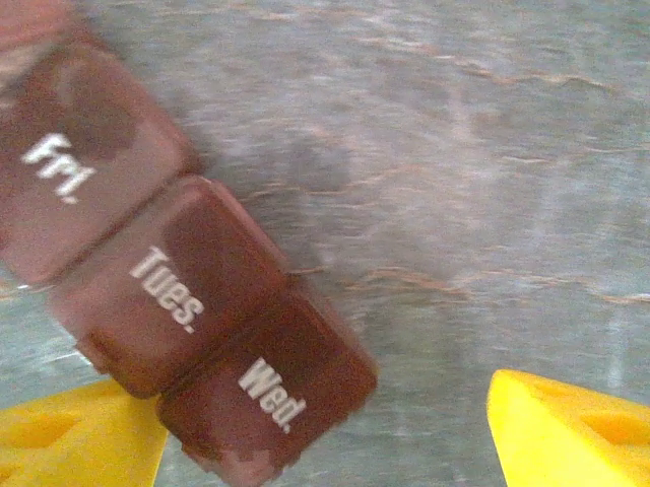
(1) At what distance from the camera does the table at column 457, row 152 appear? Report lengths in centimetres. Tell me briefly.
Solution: The table at column 457, row 152 sits about 9.8 centimeters away.
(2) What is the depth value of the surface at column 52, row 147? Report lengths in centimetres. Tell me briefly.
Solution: 6.7 centimeters or so.
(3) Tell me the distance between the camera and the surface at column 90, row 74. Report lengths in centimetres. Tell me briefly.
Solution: Its depth is about 6.7 centimeters.
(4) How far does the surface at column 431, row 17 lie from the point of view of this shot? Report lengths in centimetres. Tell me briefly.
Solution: The depth is 9.3 centimeters.
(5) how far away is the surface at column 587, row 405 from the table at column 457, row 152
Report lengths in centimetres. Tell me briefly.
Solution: Roughly 6.0 centimeters.
